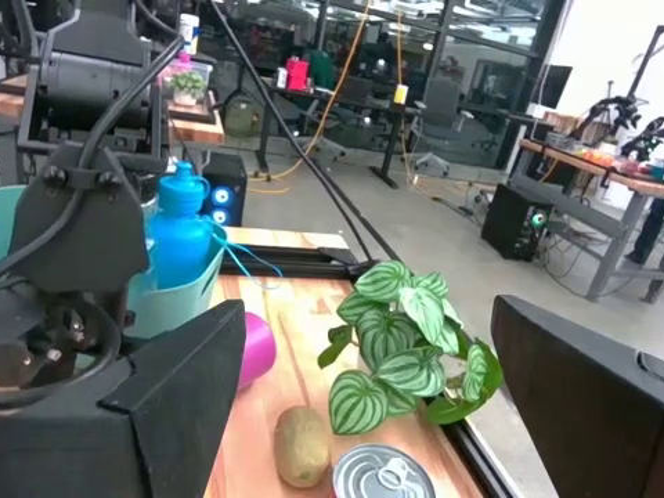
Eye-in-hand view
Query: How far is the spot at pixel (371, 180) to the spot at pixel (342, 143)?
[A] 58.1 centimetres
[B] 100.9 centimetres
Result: [A]
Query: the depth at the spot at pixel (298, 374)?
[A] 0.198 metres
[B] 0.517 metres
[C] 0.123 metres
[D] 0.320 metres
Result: [B]
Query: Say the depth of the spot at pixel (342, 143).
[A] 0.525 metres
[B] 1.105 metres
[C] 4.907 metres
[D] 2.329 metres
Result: [C]
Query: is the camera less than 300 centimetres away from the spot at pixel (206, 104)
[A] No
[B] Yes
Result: [B]
